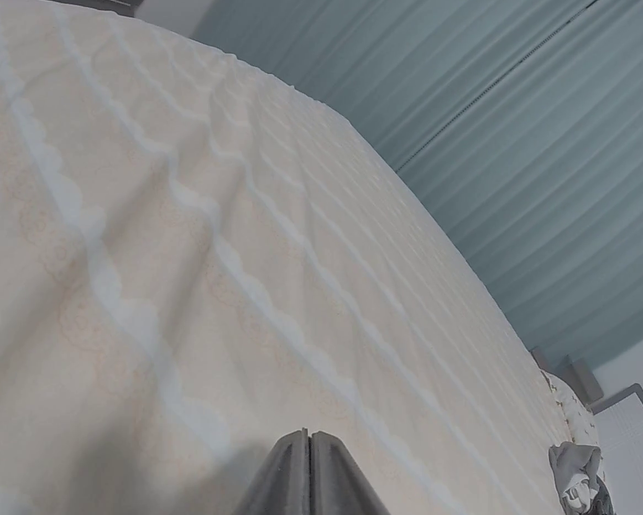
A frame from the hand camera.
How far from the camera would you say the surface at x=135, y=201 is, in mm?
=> It's 137 mm away.
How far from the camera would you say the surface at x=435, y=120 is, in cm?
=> 137.0 cm.
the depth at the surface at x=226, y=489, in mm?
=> The surface at x=226, y=489 sits about 86 mm away.
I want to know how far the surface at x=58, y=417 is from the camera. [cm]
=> About 6.1 cm from the camera.
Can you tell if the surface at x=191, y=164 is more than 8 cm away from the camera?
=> Yes
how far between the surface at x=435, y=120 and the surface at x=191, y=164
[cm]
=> Best guess: 150.0 cm.
